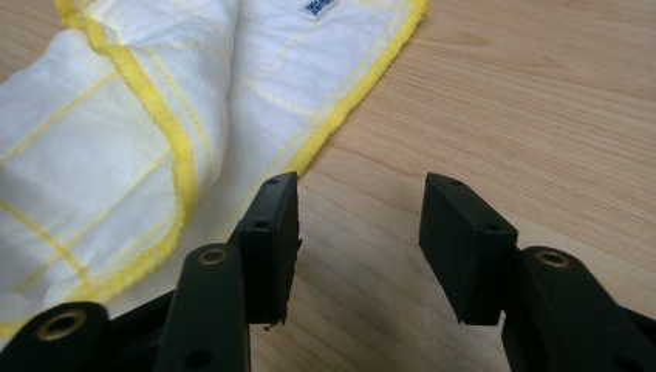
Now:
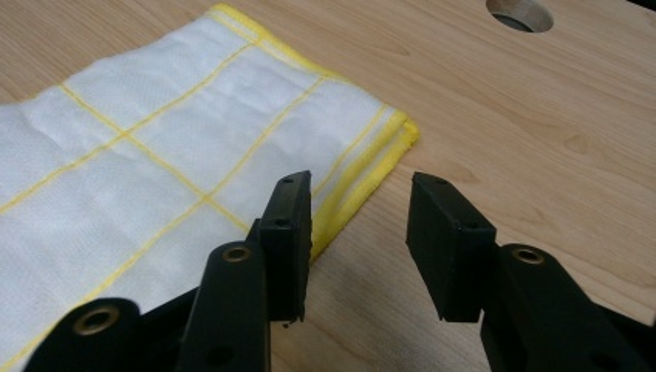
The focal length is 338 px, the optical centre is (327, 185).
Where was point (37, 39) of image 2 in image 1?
out of view
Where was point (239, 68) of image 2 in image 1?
out of view
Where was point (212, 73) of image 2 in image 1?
out of view
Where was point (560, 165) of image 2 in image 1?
[563, 21]
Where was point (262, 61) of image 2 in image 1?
out of view
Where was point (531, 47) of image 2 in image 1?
out of view
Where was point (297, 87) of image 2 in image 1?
out of view
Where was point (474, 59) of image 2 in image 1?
out of view
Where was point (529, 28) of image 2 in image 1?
out of view
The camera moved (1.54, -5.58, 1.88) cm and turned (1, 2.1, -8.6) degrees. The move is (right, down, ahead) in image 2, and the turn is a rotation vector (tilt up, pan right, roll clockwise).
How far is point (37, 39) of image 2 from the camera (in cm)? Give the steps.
In image 1: out of view, so can't triangulate
Depth ≈ 17.6 cm
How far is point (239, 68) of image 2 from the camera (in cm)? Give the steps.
In image 1: out of view, so can't triangulate
Depth ≈ 17.0 cm
